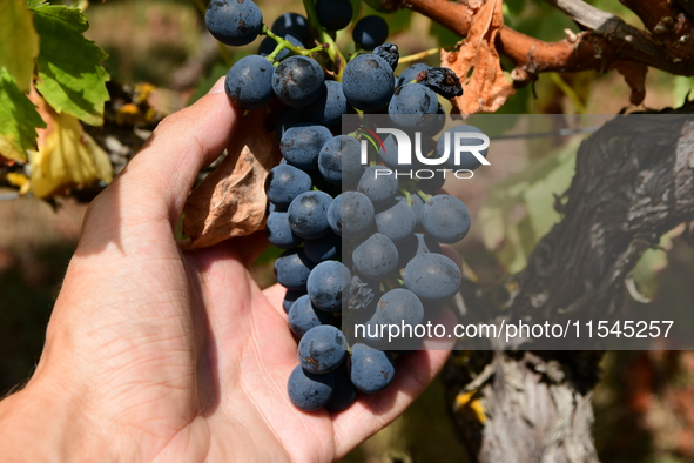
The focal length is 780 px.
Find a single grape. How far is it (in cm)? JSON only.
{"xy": [432, 276], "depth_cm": 24.3}
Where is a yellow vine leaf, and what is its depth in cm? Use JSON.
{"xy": [66, 158], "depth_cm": 30.1}
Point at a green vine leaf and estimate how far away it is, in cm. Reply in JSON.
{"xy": [71, 64], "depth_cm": 25.7}
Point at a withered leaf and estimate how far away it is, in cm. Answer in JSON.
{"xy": [233, 188], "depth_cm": 26.6}
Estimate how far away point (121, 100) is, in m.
0.33
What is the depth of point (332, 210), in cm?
24.1
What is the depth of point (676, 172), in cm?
27.7
